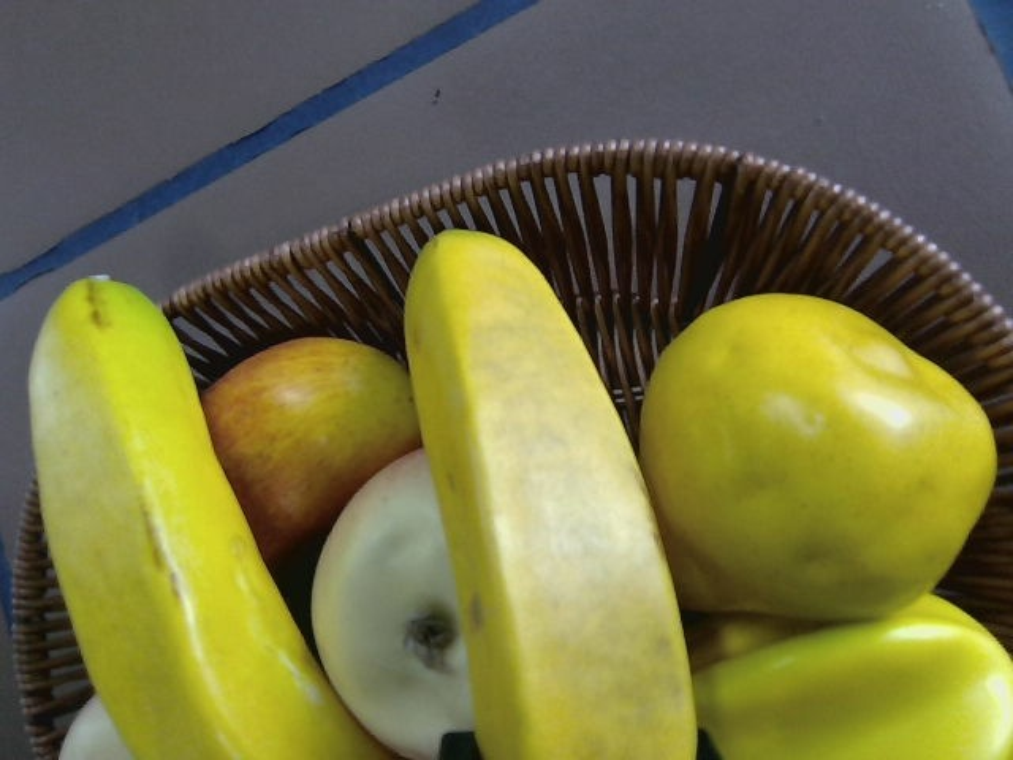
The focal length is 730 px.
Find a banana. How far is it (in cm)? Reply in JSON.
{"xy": [572, 626], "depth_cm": 12.7}
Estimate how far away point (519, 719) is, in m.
0.121
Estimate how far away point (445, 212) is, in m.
0.209
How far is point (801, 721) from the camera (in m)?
0.153
